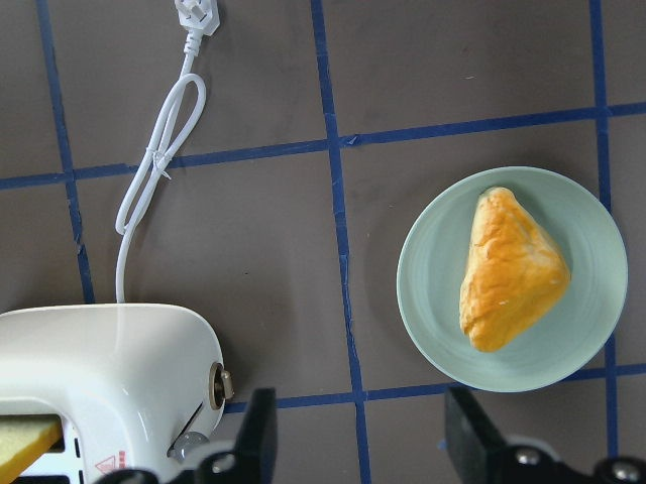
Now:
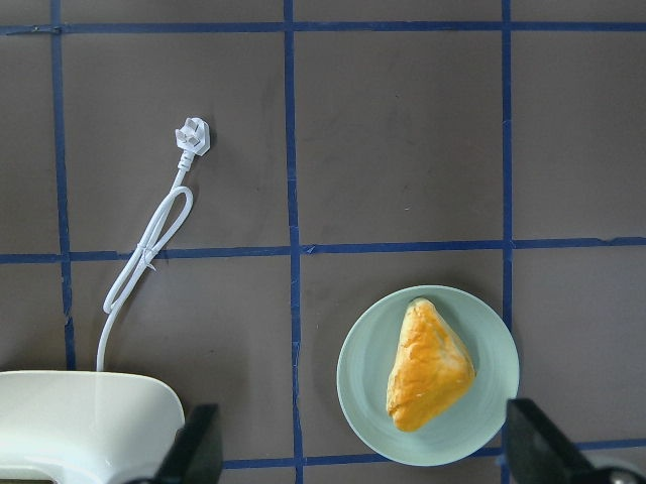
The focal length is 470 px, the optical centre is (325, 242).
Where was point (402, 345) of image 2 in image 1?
[475, 244]
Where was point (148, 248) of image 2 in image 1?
[160, 153]
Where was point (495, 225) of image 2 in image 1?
[583, 88]
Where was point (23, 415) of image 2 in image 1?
[25, 345]
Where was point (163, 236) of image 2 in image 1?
[175, 138]
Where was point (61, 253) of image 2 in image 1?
[63, 171]
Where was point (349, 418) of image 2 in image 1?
[416, 340]
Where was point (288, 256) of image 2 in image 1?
[325, 152]
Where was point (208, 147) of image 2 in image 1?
[218, 23]
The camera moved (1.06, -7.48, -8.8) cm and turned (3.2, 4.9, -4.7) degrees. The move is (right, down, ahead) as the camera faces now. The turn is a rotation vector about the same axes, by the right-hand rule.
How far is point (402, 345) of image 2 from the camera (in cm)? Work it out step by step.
In image 1: (475, 244)
Lens distortion: small
Without the rotation = (475, 244) rotated by (-3.2, -4.9, 4.7) degrees = (430, 280)
Disparity in y = 280 - 345 = -65 px
Pixels from centre = 280 - 242 = 38 px
Depth = (focal length * move down - pixels from centre * move ahead) / disparity = (470 * (-7.48) - 38 * (-8.8)) / (-65) = (-3515.6 - (-334.4)) / (-65) = -3181.2 / (-65) = 48.9 cm
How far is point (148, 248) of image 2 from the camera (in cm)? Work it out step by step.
In image 1: (160, 153)
Lens distortion: small
Without the rotation = (160, 153) rotated by (-3.2, -4.9, 4.7) degrees = (122, 162)
Disparity in y = 162 - 248 = -86 px
Pixels from centre = 162 - 242 = -80 px
Depth = (focal length * move down - pixels from centre * move ahead) / disparity = (470 * (-7.48) - (-80) * (-8.8)) / (-86) = (-3515.6 - 704) / (-86) = -4219.6 / (-86) = 49.1 cm
